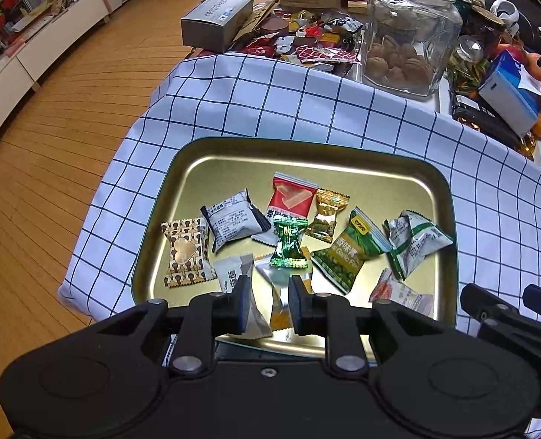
Question: Is the surface at (301, 318) less than 20 centimeters from the camera? Answer yes or no.
Answer: yes

Question: Is the surface at (350, 354) less than 9 centimeters from the camera? Answer yes or no.
Answer: yes

Question: Is the surface at (160, 265) less than 41 centimeters from the camera? Answer yes or no.
Answer: yes

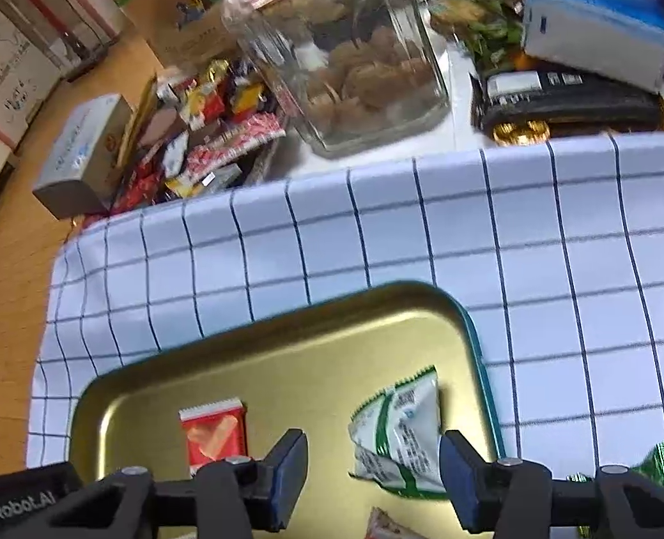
Question: Is the surface at (645, 384) less than 14 centimeters from the camera? Answer yes or no.
Answer: no

Question: Is the surface at (51, 72) less than 90 centimeters from the camera? Answer yes or no.
Answer: no

Question: Is the surface at (597, 27) less than 12 centimeters from the camera? Answer yes or no.
Answer: no

